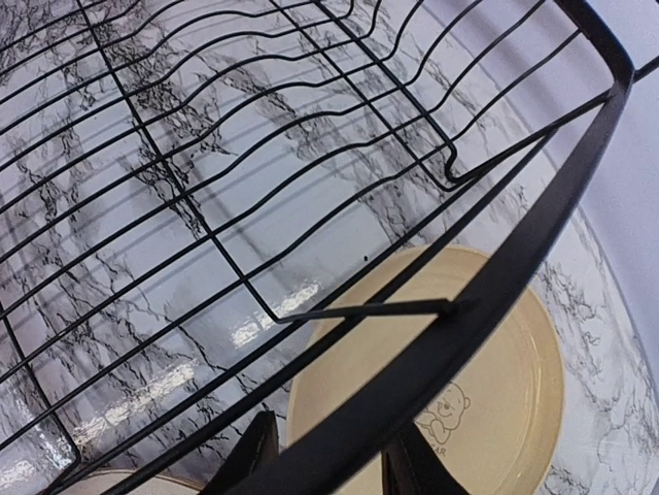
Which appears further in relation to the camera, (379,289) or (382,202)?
(382,202)

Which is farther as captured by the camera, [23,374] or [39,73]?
[39,73]

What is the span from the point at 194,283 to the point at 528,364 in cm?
22.7

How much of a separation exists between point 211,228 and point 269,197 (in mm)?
39

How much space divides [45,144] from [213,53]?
135 mm

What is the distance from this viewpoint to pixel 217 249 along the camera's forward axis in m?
0.190

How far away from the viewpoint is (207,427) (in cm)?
16.1

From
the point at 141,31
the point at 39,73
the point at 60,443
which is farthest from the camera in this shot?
the point at 141,31

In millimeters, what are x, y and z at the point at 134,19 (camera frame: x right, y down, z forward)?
(-150, -181, 218)

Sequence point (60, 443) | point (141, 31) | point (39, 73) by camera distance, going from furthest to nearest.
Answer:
point (141, 31) → point (39, 73) → point (60, 443)

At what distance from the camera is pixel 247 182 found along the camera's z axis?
0.206 meters

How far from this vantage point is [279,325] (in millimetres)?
188

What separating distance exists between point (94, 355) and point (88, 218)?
0.251ft

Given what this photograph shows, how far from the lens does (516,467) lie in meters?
0.187

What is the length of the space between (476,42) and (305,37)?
8.02 inches

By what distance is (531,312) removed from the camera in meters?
0.213

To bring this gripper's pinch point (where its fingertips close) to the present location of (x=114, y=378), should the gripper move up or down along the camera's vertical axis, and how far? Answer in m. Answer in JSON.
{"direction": "down", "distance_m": 0.018}

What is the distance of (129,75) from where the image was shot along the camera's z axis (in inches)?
7.99

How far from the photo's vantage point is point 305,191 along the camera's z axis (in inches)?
8.47

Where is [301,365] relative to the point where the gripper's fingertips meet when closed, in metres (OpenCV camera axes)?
(-0.012, 0.004, 0.063)

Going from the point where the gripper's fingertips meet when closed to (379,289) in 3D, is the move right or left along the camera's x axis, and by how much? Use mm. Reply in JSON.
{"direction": "right", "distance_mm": 28}

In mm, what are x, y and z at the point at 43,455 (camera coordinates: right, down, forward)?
(-151, 114, 127)

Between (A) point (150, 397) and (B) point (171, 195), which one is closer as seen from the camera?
(A) point (150, 397)

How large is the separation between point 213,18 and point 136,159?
0.141 meters

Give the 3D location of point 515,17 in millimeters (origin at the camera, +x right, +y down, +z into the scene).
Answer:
(199, -234, 275)

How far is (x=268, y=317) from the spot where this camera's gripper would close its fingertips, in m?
0.099

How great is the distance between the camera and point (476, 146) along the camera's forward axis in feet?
0.897
